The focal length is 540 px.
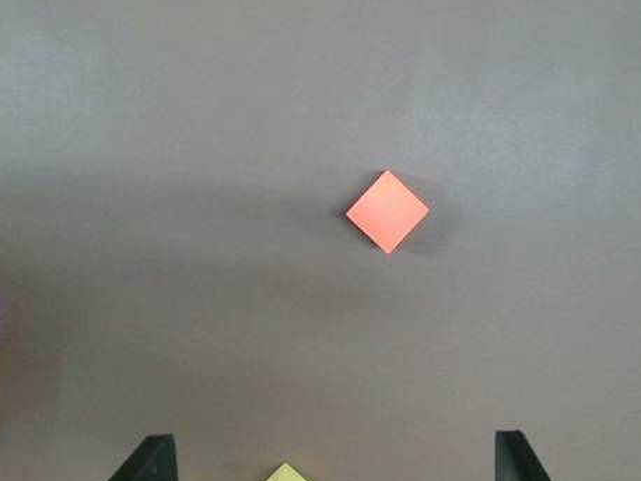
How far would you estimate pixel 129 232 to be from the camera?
2.123 ft

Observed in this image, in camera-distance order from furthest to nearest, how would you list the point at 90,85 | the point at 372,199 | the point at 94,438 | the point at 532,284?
the point at 94,438 > the point at 90,85 > the point at 532,284 > the point at 372,199

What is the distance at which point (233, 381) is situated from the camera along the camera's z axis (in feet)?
2.139

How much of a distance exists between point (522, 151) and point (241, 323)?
0.372m

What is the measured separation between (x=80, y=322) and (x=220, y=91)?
321mm

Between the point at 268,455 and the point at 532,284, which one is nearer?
the point at 532,284

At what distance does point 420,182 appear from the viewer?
23.20 inches

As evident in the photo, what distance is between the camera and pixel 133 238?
0.647m

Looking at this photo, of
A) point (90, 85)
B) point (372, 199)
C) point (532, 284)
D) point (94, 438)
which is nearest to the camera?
point (372, 199)

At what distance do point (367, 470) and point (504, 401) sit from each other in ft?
0.601

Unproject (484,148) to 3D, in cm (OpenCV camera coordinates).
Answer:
(17.9, -10.0, 57.4)

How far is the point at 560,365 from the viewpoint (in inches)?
23.31

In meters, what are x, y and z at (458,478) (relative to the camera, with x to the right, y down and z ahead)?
(0.164, 0.284, 0.627)

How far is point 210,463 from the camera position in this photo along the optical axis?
0.670 meters

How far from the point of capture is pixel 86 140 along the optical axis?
0.640 meters

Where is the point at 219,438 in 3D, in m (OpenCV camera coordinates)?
(-0.121, 0.239, 0.664)

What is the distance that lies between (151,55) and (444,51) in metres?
0.320

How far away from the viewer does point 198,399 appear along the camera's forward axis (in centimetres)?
66.2

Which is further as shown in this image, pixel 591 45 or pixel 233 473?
pixel 233 473

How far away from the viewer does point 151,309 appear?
2.150 ft

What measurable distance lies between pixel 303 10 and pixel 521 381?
0.479 meters

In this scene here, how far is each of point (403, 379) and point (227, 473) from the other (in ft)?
0.810

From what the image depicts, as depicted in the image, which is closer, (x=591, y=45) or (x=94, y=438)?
(x=591, y=45)
